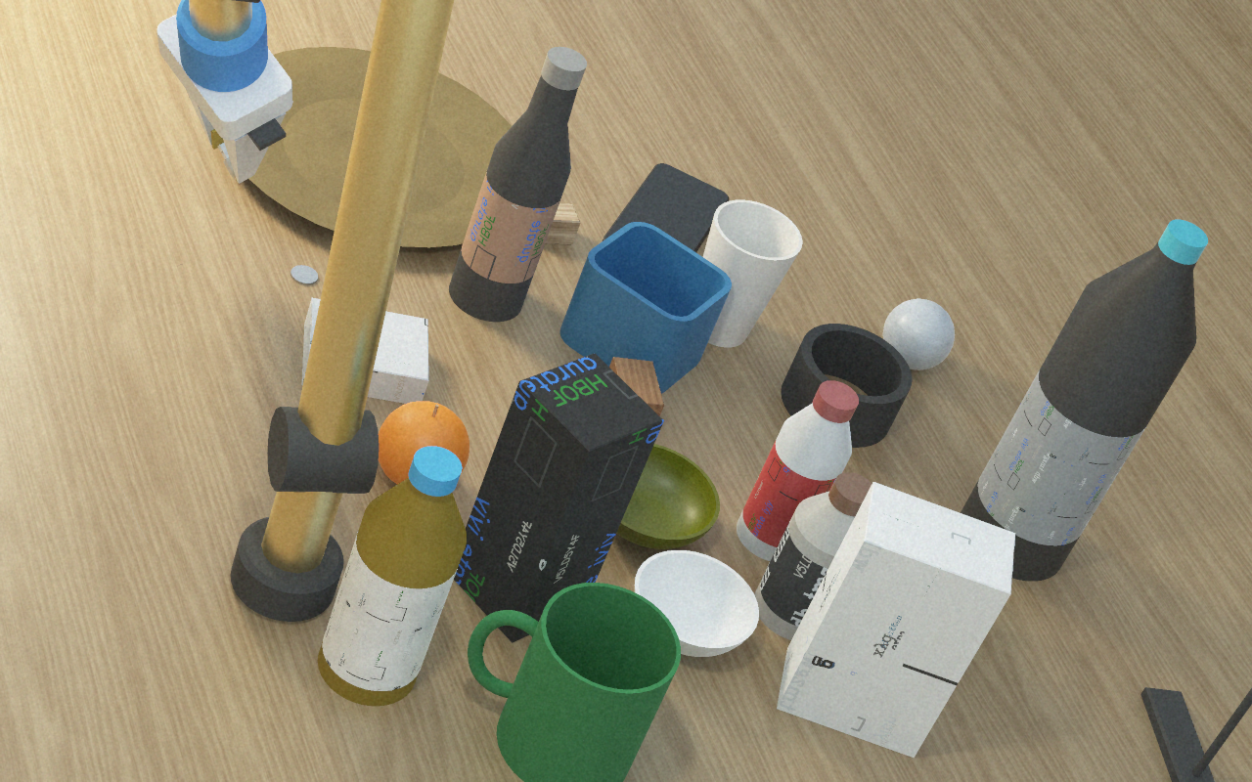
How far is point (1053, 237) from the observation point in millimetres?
2171

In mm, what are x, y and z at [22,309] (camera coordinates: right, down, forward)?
(-432, -59, 1685)

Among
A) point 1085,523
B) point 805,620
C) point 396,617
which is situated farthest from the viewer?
point 1085,523

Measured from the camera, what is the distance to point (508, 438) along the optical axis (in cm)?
152.7

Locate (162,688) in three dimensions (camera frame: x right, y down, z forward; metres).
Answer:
(-0.289, 0.186, 1.470)

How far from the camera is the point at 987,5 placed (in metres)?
2.468

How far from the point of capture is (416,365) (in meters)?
1.727

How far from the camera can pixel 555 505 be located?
1.512m

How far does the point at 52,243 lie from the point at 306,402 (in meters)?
0.391

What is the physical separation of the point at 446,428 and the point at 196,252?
0.284 metres

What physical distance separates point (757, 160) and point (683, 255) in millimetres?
295

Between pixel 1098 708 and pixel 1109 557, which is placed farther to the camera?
pixel 1109 557

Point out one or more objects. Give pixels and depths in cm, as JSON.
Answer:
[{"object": "ball", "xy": [919, 332], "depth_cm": 191.2}, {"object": "cup", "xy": [748, 263], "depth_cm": 183.0}]

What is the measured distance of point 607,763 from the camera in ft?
4.870

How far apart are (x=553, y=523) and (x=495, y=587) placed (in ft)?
0.293

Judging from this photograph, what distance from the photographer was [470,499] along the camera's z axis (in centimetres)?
167.9

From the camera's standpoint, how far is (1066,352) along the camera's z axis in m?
1.689

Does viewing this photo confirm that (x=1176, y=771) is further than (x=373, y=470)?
Yes
